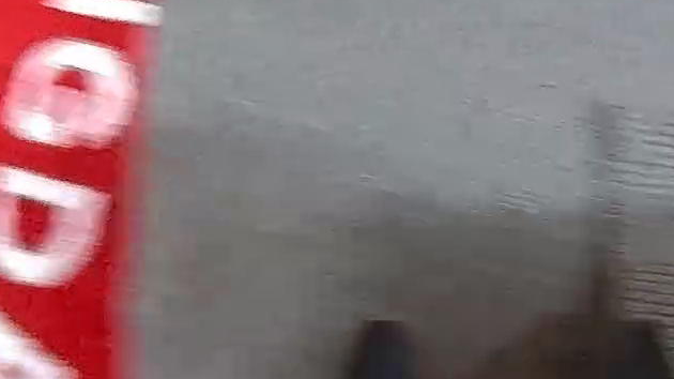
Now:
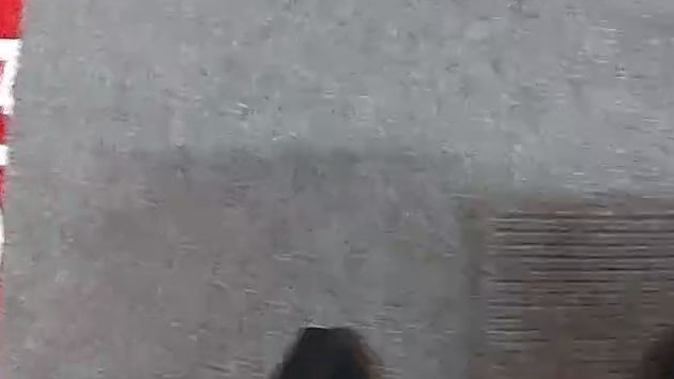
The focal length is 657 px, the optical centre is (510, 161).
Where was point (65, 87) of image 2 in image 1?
out of view
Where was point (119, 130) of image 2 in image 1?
out of view
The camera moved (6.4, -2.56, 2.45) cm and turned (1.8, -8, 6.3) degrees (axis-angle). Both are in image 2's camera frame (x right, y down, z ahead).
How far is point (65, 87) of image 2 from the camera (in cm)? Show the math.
Match in image 1: out of view, so can't triangulate
Depth by eye ≈ 14.6 cm
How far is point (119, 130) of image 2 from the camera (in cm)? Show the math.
Match in image 1: out of view, so can't triangulate
Depth by eye ≈ 14.2 cm
